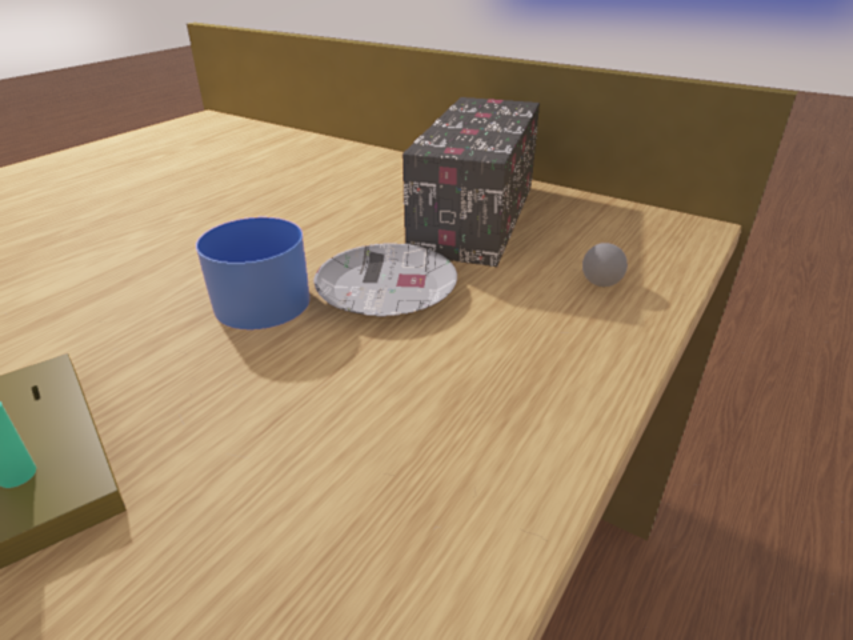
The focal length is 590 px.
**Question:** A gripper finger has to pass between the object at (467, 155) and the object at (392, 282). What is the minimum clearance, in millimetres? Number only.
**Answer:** 6

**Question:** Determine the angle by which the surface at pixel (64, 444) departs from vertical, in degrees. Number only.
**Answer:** 90

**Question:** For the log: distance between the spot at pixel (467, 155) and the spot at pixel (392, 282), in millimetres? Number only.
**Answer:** 144

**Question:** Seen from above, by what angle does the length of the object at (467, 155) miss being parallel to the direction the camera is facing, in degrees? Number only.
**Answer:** 17

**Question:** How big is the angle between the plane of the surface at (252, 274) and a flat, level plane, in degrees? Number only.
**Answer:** 90

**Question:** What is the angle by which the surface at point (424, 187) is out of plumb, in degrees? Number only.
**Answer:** 0

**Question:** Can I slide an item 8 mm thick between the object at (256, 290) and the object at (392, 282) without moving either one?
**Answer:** No

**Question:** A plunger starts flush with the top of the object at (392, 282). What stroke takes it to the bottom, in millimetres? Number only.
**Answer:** 12

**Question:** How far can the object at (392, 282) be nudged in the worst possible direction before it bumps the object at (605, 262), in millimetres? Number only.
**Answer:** 125

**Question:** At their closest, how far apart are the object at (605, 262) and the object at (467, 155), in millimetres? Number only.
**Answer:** 85

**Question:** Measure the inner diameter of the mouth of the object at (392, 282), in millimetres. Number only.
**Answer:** 134

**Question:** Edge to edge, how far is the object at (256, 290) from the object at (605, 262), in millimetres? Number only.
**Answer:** 267

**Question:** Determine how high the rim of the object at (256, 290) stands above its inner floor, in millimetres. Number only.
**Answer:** 64

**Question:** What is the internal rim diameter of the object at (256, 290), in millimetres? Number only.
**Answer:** 90

